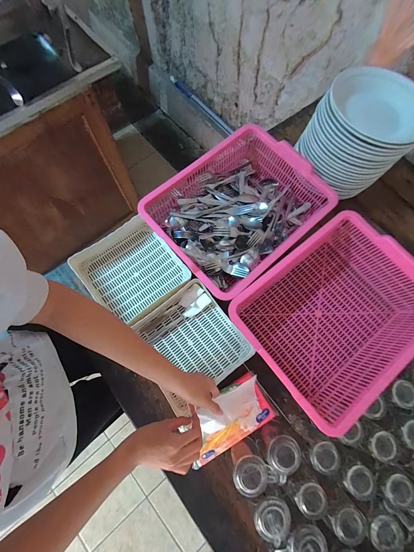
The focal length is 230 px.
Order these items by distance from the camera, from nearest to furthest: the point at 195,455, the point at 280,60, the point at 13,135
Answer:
the point at 195,455, the point at 13,135, the point at 280,60

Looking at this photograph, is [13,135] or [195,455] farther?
[13,135]

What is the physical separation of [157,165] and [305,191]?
52.32 inches

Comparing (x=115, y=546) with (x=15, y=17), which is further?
(x=115, y=546)

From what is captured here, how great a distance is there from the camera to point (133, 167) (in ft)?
5.15

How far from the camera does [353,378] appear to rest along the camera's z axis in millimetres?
497

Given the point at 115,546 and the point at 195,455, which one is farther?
the point at 115,546

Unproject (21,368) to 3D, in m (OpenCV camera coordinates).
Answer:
(-0.274, 0.136, 0.339)

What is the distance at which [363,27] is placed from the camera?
71.3 centimetres

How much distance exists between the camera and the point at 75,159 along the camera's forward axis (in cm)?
82.5

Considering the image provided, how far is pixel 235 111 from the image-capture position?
1.35m

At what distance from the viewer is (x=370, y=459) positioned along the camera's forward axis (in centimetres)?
46.9

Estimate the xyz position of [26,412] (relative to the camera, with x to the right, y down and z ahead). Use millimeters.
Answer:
(-256, 193, 325)

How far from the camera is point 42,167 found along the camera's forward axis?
70.9 cm

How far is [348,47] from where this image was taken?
2.569ft

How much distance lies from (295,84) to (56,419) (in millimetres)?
1394

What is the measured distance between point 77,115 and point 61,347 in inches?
26.76

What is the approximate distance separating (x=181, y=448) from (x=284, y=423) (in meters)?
0.26

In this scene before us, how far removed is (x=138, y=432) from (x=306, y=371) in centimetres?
38.4

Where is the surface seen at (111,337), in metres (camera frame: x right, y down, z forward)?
(-0.140, 0.090, 0.334)

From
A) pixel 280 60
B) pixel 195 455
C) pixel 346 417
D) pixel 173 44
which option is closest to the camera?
pixel 195 455

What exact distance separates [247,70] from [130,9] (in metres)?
1.01

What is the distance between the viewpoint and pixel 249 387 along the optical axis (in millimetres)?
497
